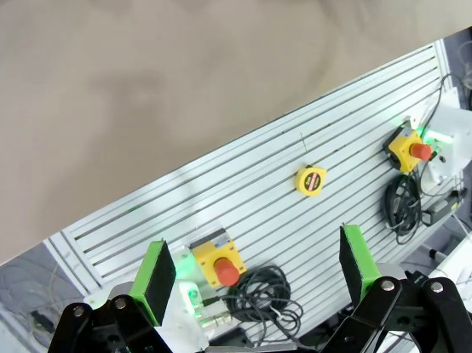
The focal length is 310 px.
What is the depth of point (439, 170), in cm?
73.5
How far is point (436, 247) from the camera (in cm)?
207.6
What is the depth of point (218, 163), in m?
0.55
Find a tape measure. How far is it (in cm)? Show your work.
Pixel: (310, 178)
Opposite edges: (306, 195), (312, 167)
Apparent span = sqrt((312 - 306)**2 + (195 - 167)**2) = 29 px
Actual span ~ 5.8 cm
Depth = focal length * actual span / apparent span = 310 * 5.8 / 29 = 62.0 cm
